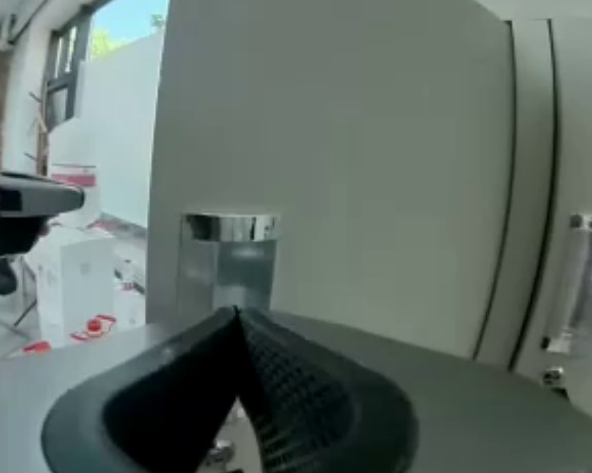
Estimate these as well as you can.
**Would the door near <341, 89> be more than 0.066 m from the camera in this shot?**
yes

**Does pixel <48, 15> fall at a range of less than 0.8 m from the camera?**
no

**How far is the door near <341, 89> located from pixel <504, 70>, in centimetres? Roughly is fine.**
17

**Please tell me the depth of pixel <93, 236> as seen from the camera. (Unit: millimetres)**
1249

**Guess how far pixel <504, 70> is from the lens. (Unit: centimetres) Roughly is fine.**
20

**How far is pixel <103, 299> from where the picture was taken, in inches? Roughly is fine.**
53

